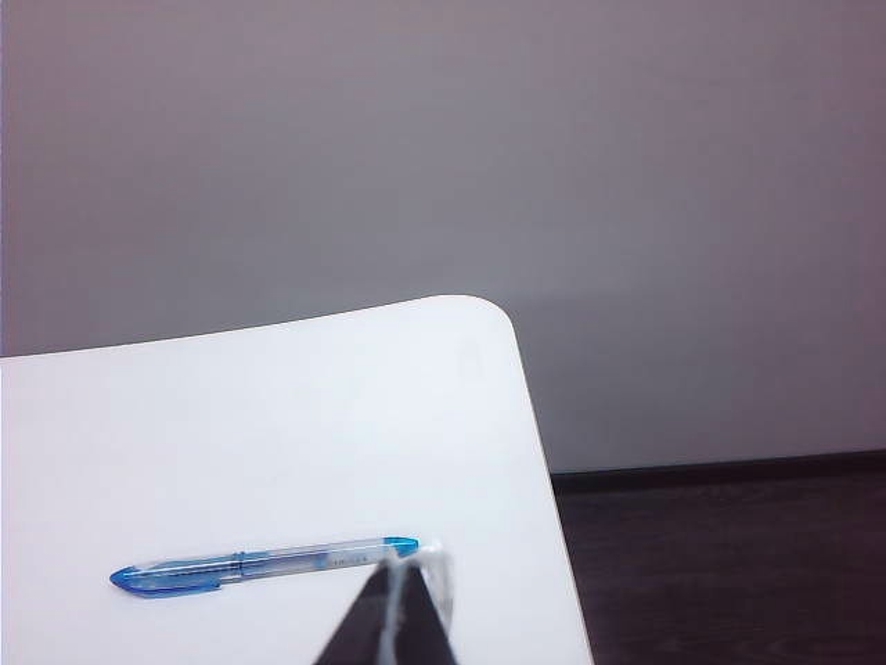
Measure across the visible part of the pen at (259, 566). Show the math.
True span ≈ 14.9 cm
Edge pixels: (116, 585), (417, 547)
Apparent span = √((417 − 116)² + (585 − 547)²) = 303 px
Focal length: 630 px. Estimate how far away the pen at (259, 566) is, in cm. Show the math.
Distance from the camera = focal length × true span ÷ apparent span = 630 × 14.9 ÷ 303 = 31.0 cm
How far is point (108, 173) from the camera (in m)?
0.75
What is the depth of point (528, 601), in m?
0.29
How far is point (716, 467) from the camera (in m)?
1.13
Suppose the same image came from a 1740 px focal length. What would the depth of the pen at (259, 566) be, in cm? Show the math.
Distance from the camera = focal length × true span ÷ apparent span = 1740 × 14.9 ÷ 303 = 85.6 cm
